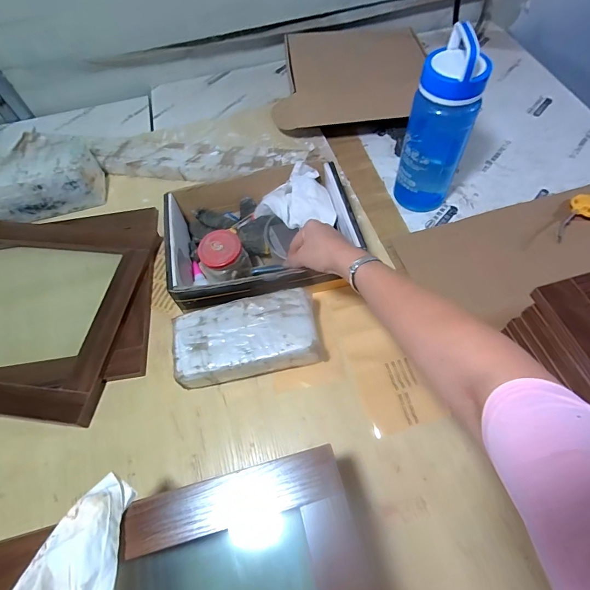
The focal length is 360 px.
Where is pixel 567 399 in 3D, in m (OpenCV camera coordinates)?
(0.177, 0.068, 0.234)

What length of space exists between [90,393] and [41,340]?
0.163 meters

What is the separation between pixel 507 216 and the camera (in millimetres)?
686

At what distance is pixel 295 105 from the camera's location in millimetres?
817

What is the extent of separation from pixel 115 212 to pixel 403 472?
70.5cm

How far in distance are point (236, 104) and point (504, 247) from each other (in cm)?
73.3

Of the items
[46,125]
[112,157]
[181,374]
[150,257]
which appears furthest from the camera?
[46,125]

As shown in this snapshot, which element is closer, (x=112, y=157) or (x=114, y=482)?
(x=114, y=482)

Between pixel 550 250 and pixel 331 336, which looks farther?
pixel 550 250

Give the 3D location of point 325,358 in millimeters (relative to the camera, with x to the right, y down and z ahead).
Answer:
(47, 97, 553)

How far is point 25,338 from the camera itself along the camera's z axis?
609 millimetres

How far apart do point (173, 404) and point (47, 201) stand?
49.8cm

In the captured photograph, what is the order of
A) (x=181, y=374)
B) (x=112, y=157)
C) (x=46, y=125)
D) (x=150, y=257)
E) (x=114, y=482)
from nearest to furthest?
(x=114, y=482), (x=181, y=374), (x=150, y=257), (x=112, y=157), (x=46, y=125)

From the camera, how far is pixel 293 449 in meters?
0.492

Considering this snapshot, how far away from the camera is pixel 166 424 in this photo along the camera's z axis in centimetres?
52.3

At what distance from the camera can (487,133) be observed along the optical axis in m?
0.812

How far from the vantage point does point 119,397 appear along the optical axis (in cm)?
54.9

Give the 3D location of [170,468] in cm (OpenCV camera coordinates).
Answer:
(-17.0, 23.7, 49.2)

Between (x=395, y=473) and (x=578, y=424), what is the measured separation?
29.4cm

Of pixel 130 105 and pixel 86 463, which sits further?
pixel 130 105

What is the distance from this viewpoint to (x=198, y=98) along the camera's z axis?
96.3 cm

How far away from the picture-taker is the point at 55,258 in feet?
2.233

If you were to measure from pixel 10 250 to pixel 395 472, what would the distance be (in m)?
0.776
